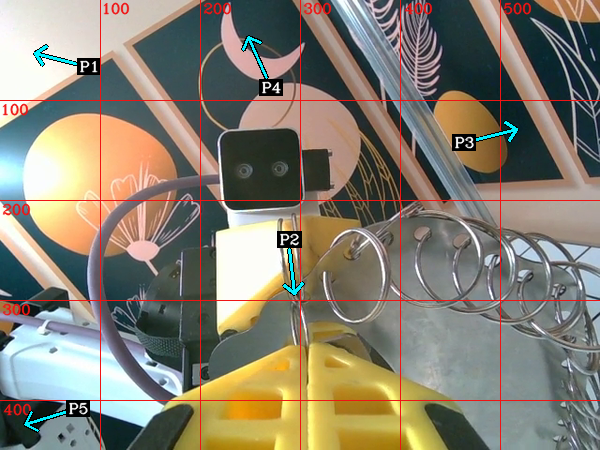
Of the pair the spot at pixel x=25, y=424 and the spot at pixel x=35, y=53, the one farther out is the spot at pixel x=35, y=53.
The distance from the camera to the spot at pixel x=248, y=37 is 0.710 metres.
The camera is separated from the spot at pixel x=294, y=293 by 0.099 metres.
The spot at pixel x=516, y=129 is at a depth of 0.603 metres.
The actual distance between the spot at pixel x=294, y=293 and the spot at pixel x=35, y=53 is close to 0.771 metres.
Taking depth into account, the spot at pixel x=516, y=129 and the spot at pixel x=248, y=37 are 0.509 metres apart.
